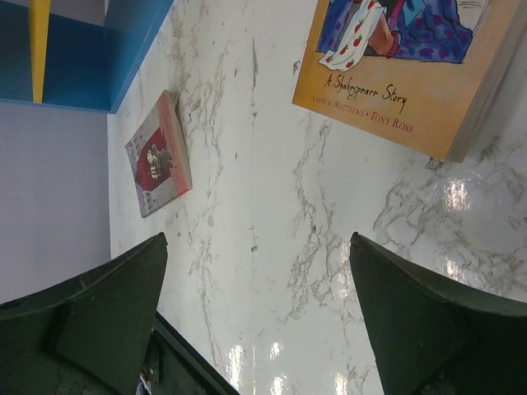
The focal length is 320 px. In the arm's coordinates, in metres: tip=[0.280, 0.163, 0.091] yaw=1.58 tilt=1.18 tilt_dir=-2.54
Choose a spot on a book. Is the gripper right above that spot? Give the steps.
Book: pixel (408, 72)
Where the gripper would land: (363, 232)
Offset right in the picture: about 0.042 m
Offset up in the picture: about 0.081 m
Picture right, in the arm's axes = (cos(yaw), sin(yaw)) = (cos(1.58), sin(1.58)) = (-0.009, 1.000)
Picture up, in the arm's axes = (-sin(yaw), cos(yaw)) = (-1.000, -0.009)
Move = offset right * picture right + offset up * picture up = 0.042 * (-0.009, 1.000) + 0.081 * (-1.000, -0.009) = (-0.081, 0.041) m
Goal = tip + move = (0.280, 0.163) + (-0.081, 0.041) = (0.199, 0.204) m
Length of the move = sqrt((-0.081)^2 + 0.041^2) = 0.091 m
Lined up (within 0.02 m)? 0.091 >= 0.02, so no
